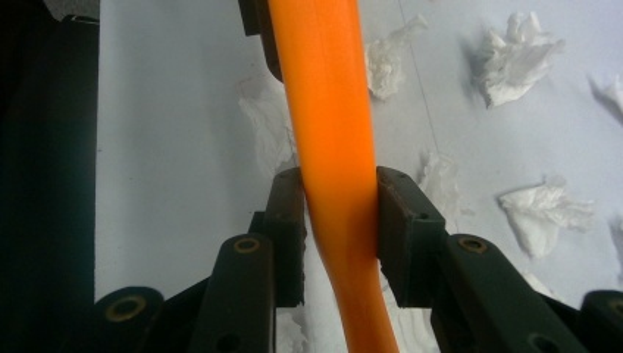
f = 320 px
1. What's farther from the viewpoint: the spot at column 569, row 50 or the orange handle near column 331, row 111?
The spot at column 569, row 50.
2. How far back from the lens is the spot at column 228, row 133?
18.8 centimetres.
3. How far is the spot at column 288, row 284 from me, looking through this camera?
7.8 centimetres.
4. Checking: how far is the spot at column 351, row 119 from my camera right now?
8.4 centimetres.
5. Camera distance of the spot at column 588, row 194?
19.5 centimetres.
6. what is distance of the spot at column 453, row 302 to the camera
6.8 centimetres.
7. Give an estimate of the distance between the orange handle near column 331, row 111 and the spot at column 588, row 194.
20.2 centimetres.
8. The spot at column 453, row 302 is how far from the spot at column 569, row 50?
24.5 centimetres.
